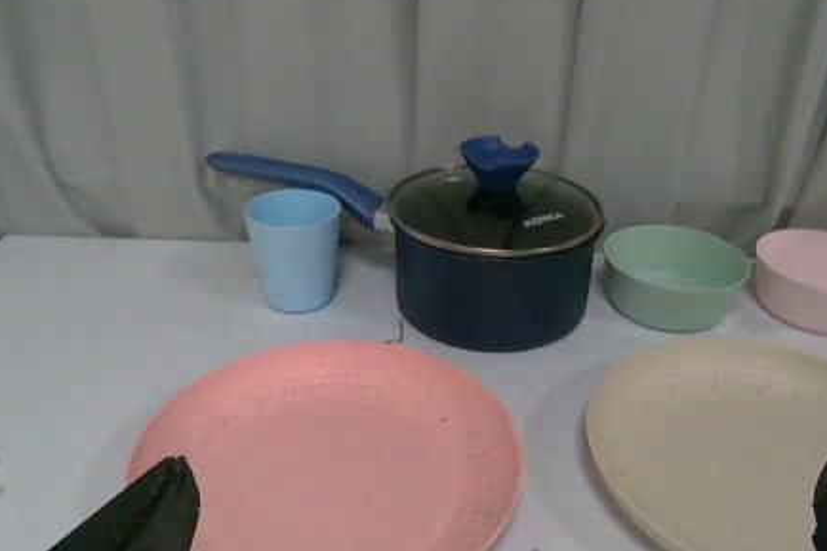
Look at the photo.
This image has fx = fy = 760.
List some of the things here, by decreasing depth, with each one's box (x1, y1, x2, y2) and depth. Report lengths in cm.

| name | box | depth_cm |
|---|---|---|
| green bowl | [604, 225, 751, 332] | 67.9 |
| light blue cup | [244, 189, 341, 313] | 57.9 |
| dark blue saucepan | [206, 135, 604, 353] | 53.0 |

